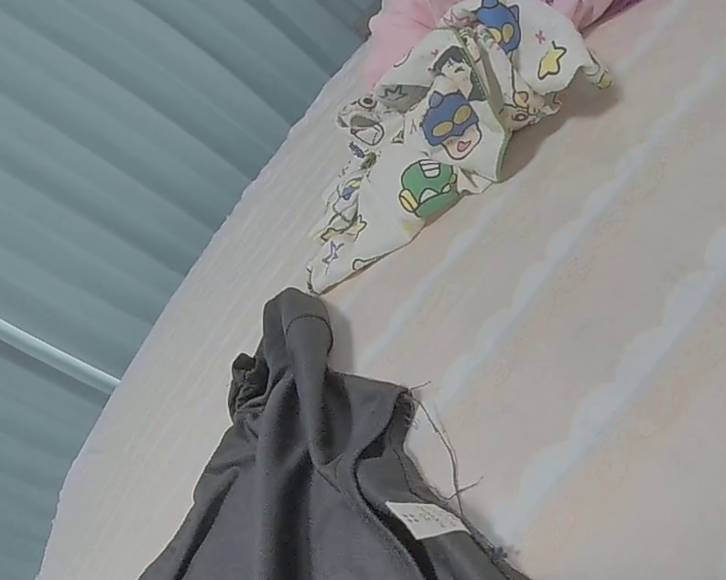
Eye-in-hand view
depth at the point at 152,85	1386 mm
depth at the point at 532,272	233 mm
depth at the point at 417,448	218 mm
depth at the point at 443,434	211 mm
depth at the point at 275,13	1437 mm
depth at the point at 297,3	1451 mm
